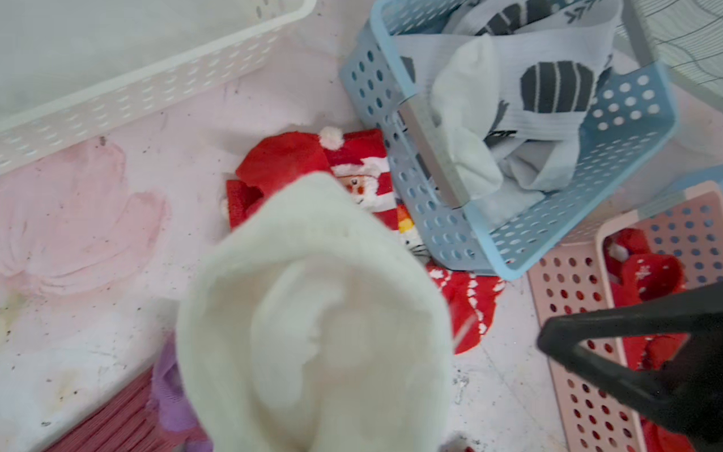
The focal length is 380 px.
Prompt: Depth reading at pixel (516, 74)?
Response: The depth is 35.4 centimetres.

Prompt: Judging from the image, how far is pixel (512, 47) from pixel (400, 165)?
Response: Approximately 13.8 centimetres.

Prompt: What depth does the camera see pixel (400, 165) at?
Response: Maybe 32.4 centimetres.

Prompt: Checking: how far is pixel (38, 56) from pixel (711, 31)?
Response: I get 73.5 centimetres.

